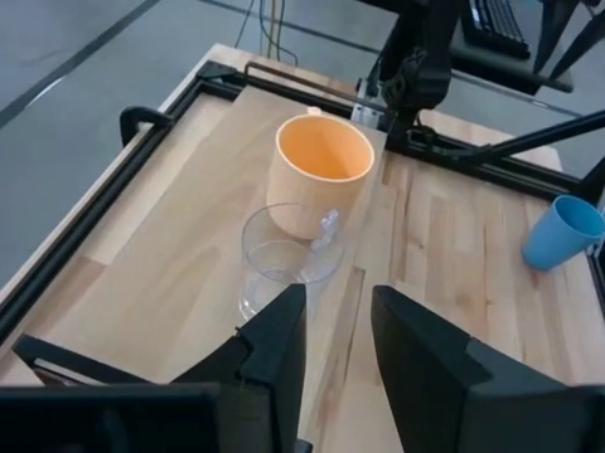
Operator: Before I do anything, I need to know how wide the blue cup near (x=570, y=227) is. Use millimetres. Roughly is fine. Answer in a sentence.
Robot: It measures about 74 mm.
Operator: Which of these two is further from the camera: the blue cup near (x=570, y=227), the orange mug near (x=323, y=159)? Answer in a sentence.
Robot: The blue cup lies farther out.
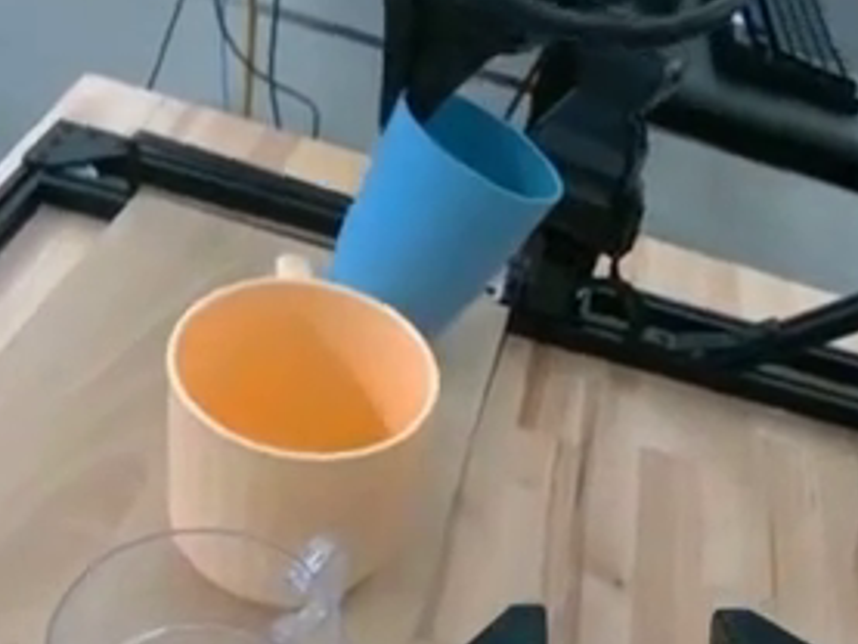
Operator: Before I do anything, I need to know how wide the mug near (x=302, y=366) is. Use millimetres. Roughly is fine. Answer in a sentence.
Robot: It measures about 83 mm.
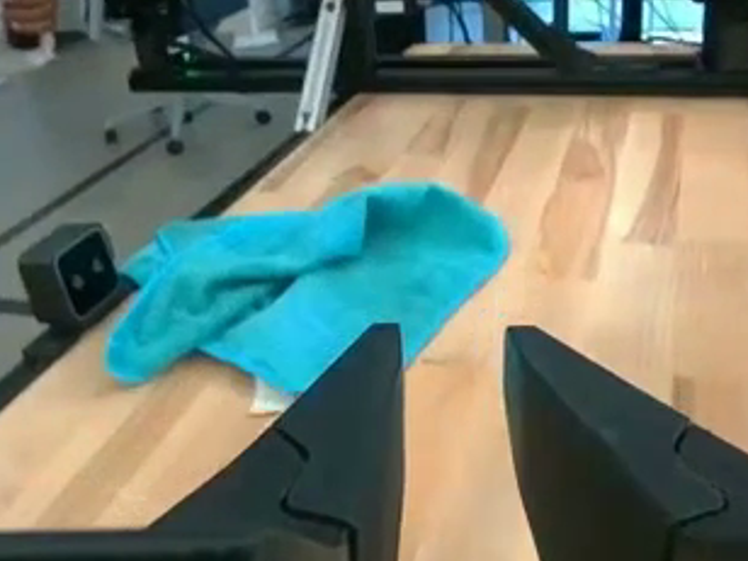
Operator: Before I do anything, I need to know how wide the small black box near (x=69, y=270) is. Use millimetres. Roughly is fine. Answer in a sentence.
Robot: It measures about 50 mm.
